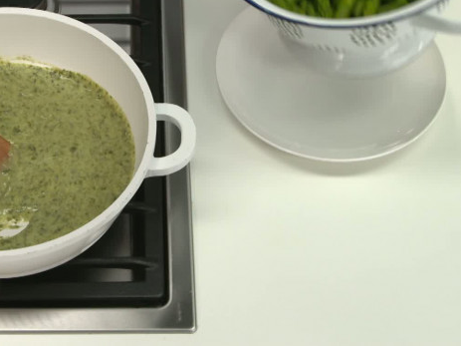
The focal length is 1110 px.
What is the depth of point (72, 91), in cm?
109.9
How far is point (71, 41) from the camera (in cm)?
108.7
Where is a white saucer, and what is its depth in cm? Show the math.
Location: (324, 98)
Edge pixels: (216, 72), (433, 120)
Size in the image = √((433 − 216)² + (120 − 72)²) = 222 px
True size ≈ 22.2 cm
Depth = focal length × true size / size in the image = 1110 × 22.2 / 222 = 111.0 cm
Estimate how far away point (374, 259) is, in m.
1.036
